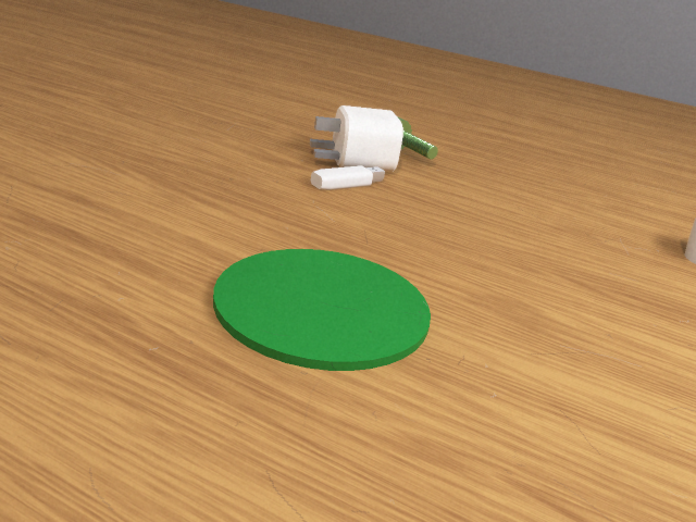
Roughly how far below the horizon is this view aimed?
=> About 26°.
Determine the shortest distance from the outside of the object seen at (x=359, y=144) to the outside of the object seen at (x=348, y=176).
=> About 0.6 cm.
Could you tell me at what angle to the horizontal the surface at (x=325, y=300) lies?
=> About 0°.
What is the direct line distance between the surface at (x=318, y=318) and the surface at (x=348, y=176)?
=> About 16.0 cm.
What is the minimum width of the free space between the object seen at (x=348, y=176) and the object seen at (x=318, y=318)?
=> About 8.8 cm.
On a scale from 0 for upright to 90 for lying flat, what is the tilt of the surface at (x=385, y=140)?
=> About 6°.
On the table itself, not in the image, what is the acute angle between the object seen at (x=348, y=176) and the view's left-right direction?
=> About 35°.
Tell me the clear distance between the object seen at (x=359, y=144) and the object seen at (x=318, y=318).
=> About 12.6 cm.
